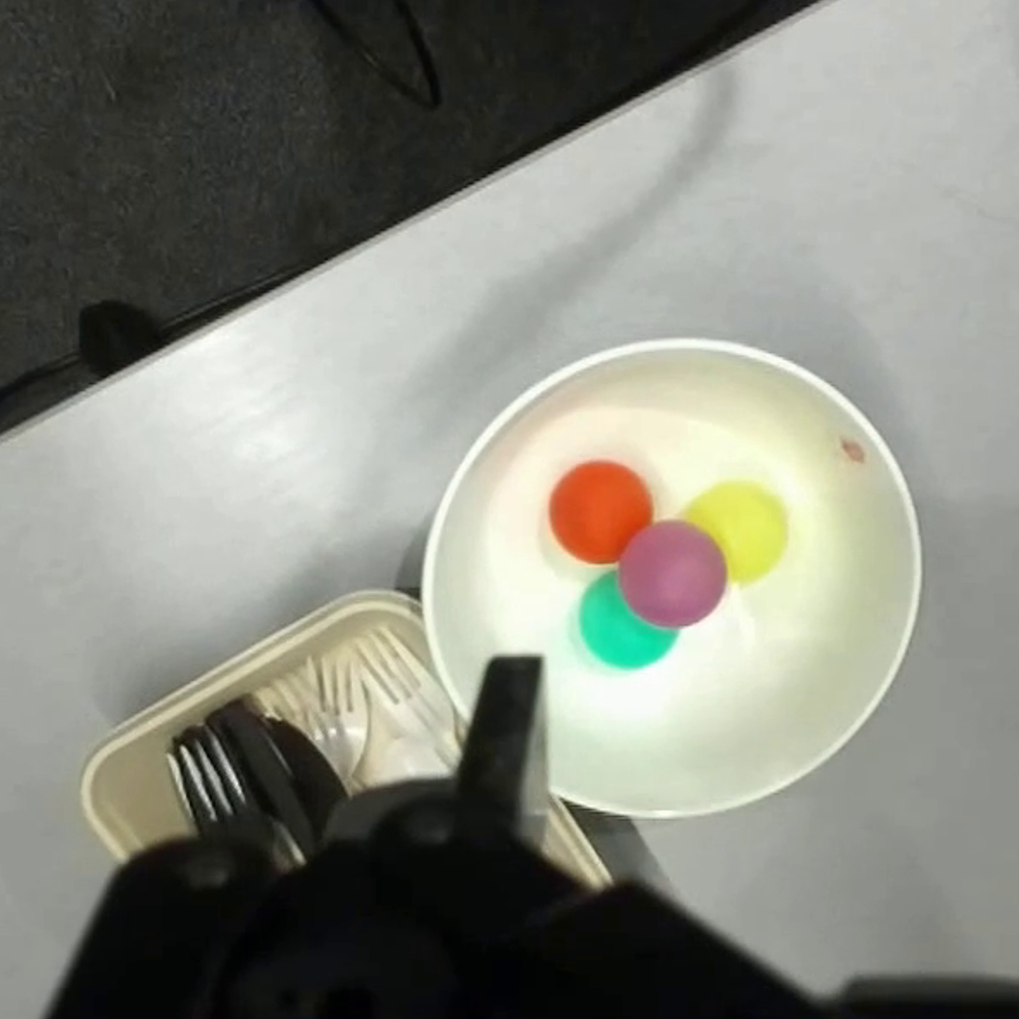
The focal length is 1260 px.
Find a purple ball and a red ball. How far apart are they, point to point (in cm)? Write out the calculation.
Purple ball: pixel (675, 571), depth: about 46.6 cm
Red ball: pixel (597, 509), depth: about 48.4 cm
Offset in the image plane: about 3.7 cm
Depth offset = 48.4 - 46.6 = 1.8 cm
Total distance = sqrt(offset in the image plane^2 + depth offset^2) = sqrt(3.7^2 + 1.8^2) = 4.1 cm
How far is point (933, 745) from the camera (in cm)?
55.9
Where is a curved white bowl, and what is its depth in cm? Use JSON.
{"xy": [806, 707], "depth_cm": 48.7}
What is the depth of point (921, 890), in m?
0.577
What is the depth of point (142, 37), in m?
1.177
